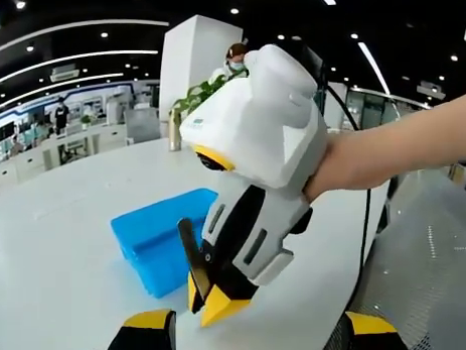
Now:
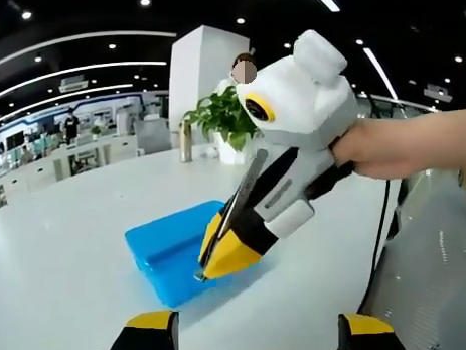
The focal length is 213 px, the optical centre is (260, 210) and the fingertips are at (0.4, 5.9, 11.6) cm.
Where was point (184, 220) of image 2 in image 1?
[171, 208]
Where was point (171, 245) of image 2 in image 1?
[158, 234]
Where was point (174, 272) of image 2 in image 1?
[161, 261]
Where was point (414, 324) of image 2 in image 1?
[405, 318]
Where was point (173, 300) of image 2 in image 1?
[160, 289]
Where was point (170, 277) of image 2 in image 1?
[157, 266]
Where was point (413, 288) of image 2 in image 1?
[402, 283]
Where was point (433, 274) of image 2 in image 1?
[423, 270]
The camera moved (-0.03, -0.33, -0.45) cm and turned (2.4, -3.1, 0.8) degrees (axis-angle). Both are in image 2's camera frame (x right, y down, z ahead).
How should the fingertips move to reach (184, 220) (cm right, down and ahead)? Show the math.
In image 1: (171, 208)
Lens distortion: small
With the camera's turn undone = (171, 208) rotated by (-2.4, 3.1, -0.8) degrees = (184, 218)
Parallax in y = 218 - 220 = -2 px, too small to triangulate
Depth ≈ 31.6 cm
Right of the camera ≈ -11.8 cm
Down from the camera ≈ 1.5 cm
Offset = (right, down, depth) - fingertips = (-11.8, 1.5, 31.6) - (0.4, 5.9, 11.6) = (-12.2, -4.4, 20.0) cm
Between the fingers? no
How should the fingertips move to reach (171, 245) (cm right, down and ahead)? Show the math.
In image 1: (158, 234)
Lens distortion: too large to triangulate
Depth ≈ 30.5 cm
Right of the camera ≈ -13.7 cm
Down from the camera ≈ 5.4 cm
Offset = (right, down, depth) - fingertips = (-13.7, 5.4, 30.5) - (0.4, 5.9, 11.6) = (-14.1, -0.5, 18.9) cm
Between the fingers? no
